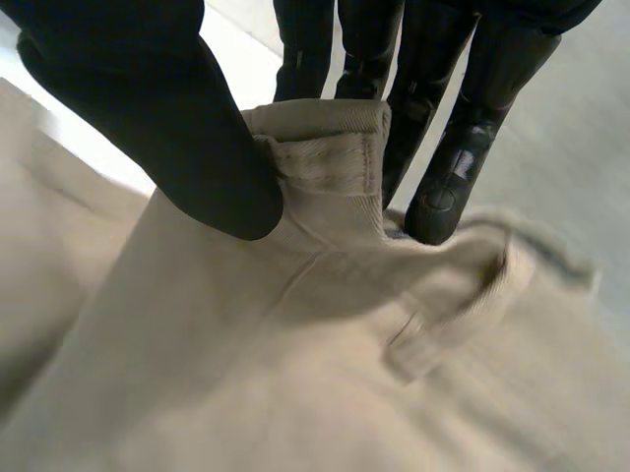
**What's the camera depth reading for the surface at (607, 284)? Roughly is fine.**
21 inches, roughly.

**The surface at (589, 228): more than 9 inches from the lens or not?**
yes

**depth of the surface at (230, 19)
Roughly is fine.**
It's about 33 inches away.

